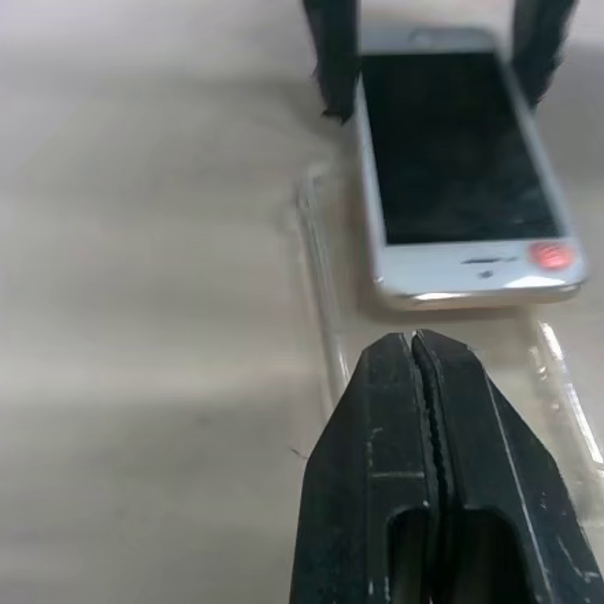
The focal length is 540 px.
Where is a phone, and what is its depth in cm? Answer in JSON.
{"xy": [466, 215], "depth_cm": 14.5}
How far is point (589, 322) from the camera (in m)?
0.149
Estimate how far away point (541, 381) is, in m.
0.139
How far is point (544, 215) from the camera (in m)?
0.146
